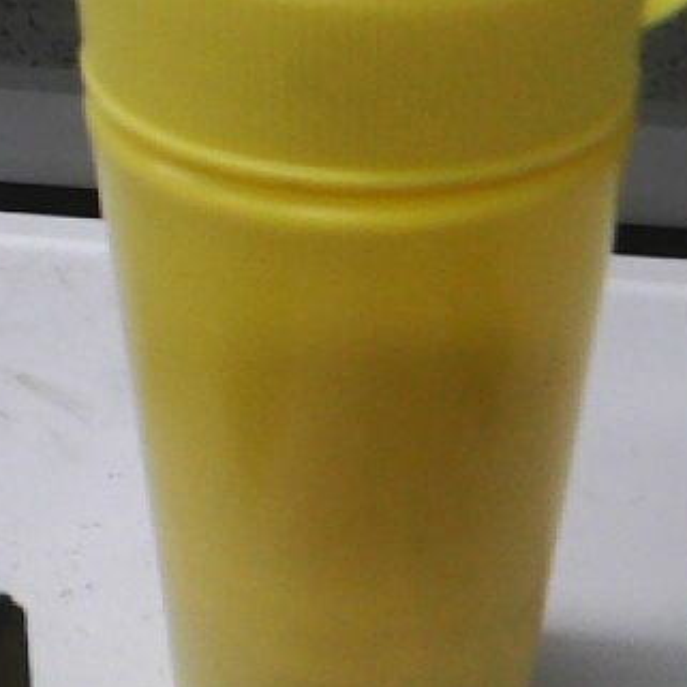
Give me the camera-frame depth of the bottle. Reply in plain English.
Around 9.3 centimeters.
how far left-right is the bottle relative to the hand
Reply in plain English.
About 0.1 centimeters to the left.
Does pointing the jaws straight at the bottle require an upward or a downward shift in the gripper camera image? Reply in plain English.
I'd say up.
